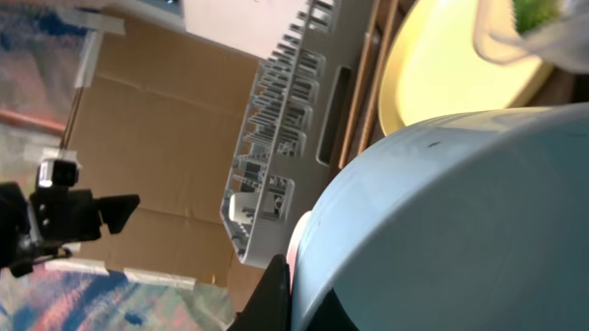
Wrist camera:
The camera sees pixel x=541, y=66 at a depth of 7.2 in.
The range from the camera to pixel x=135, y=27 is 39.2 in.
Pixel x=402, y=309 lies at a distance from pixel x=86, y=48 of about 45.7 in.
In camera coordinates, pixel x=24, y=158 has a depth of 36.2 in.
